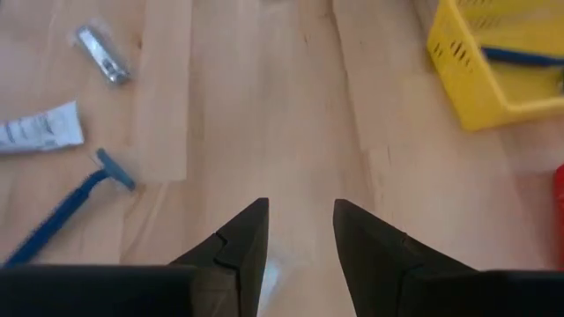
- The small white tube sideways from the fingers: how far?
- 194 millimetres to the left
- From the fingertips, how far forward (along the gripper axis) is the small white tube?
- approx. 121 millimetres
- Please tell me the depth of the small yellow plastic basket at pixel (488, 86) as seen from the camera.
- approx. 182 millimetres
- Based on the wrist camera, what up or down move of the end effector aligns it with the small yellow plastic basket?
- 37 millimetres up
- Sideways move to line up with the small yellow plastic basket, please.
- 123 millimetres to the right
